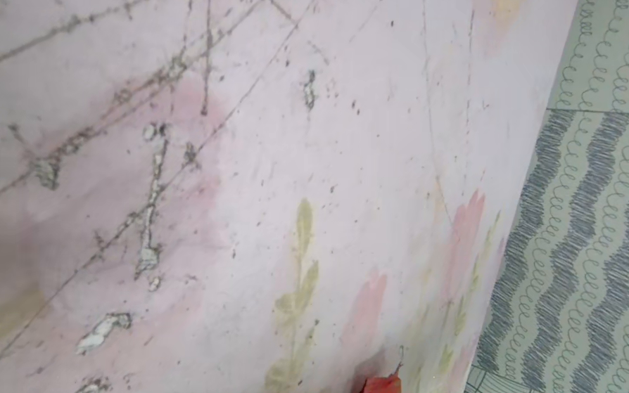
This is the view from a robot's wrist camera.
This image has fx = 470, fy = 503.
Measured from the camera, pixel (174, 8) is 118 mm away.
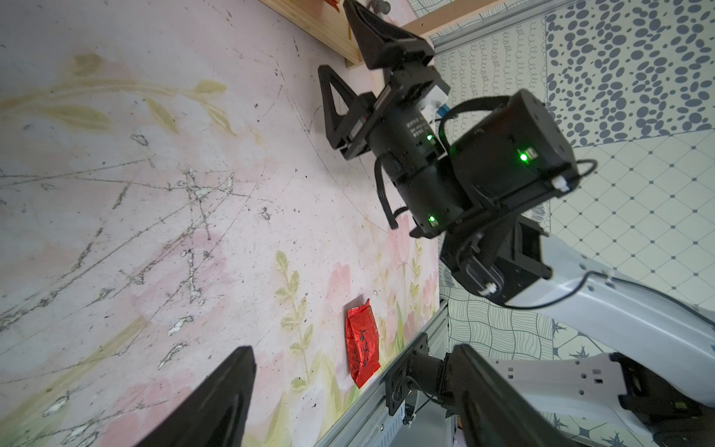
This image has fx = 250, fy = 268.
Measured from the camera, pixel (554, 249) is 226 mm away.
